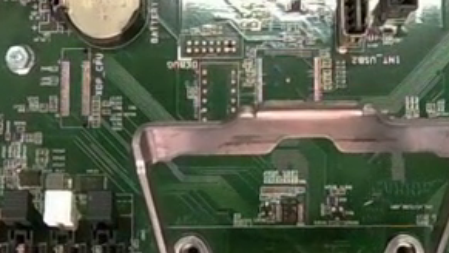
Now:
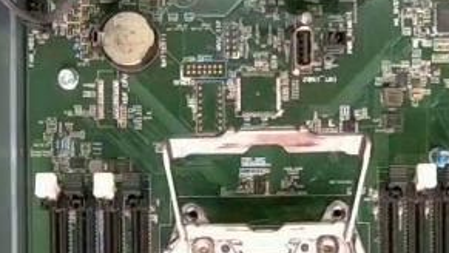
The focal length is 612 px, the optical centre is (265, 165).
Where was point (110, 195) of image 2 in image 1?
[68, 222]
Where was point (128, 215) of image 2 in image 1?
out of view
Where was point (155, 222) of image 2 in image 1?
out of view
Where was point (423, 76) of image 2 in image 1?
out of view
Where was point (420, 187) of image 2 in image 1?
out of view
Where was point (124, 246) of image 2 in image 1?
out of view
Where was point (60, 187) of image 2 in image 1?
out of view
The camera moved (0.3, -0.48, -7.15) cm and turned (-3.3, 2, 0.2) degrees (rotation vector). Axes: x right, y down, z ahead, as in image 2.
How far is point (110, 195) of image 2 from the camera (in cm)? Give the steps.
Same point in image 1: (68, 222)
Lens distortion: small
Without the rotation = (68, 222) rotated by (3.3, -2, -0.2) degrees = (45, 188)
Disparity in x = 45 - 110 = -65 px
Pixels from centre = 45 - 265 = -220 px
Depth = (focal length * move right - pixels from centre * move ahead) / disparity = (612 * 0.3 - (-220) * (-7.15)) / (-65) = (183.6 - 1573) / (-65) = -1389.4 / (-65) = 21.4 cm
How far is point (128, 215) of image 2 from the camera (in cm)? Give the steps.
Same point in image 1: out of view, so can't triangulate
Depth by eye ~ 23.0 cm
